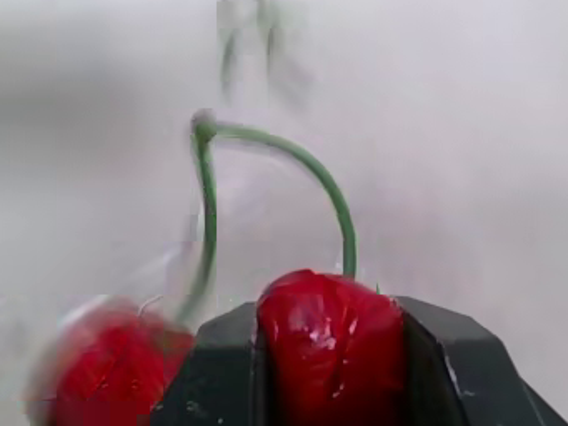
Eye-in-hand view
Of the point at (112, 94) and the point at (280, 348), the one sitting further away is the point at (112, 94).
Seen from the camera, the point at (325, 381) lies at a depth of 78 millimetres.
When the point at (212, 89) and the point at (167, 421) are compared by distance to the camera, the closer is the point at (167, 421).
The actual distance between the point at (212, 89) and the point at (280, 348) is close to 209 millimetres.
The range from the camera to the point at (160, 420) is 65 millimetres.
